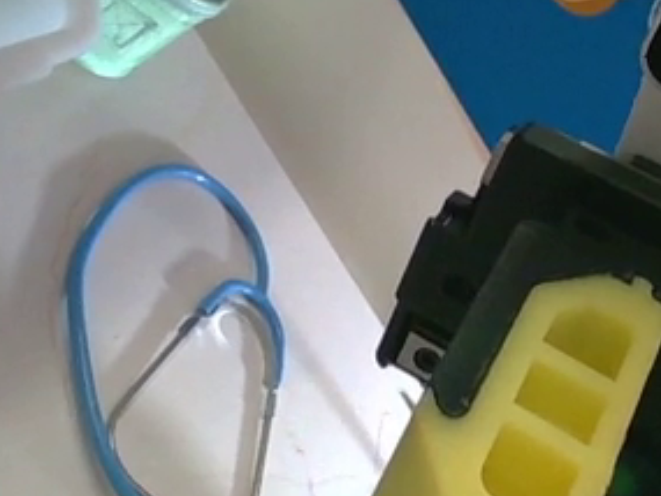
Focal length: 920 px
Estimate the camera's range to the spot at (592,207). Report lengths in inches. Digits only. 5.7
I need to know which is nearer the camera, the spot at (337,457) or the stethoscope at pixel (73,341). stethoscope at pixel (73,341)
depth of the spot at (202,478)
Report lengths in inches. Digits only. 19.4
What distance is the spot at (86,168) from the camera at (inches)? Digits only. 20.8
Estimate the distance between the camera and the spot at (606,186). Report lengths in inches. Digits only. 5.6
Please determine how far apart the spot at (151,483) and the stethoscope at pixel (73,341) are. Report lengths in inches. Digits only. 3.2
